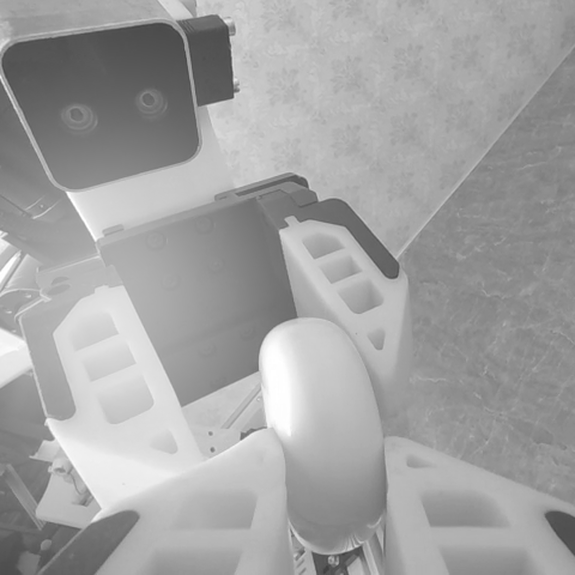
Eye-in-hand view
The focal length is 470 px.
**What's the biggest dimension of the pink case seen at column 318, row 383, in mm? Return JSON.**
{"result_mm": 44}

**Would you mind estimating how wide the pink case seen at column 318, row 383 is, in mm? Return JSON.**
{"result_mm": 18}

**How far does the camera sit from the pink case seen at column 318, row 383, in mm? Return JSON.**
{"result_mm": 86}

